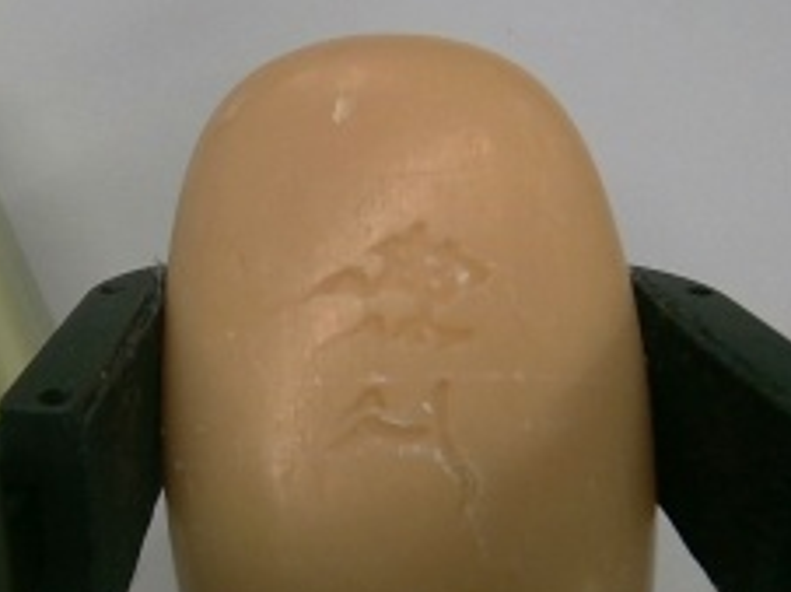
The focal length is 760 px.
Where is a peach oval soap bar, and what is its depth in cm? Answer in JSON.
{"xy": [411, 492], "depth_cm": 7.3}
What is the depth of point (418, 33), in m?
0.213
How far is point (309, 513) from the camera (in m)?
0.073
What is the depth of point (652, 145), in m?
0.200
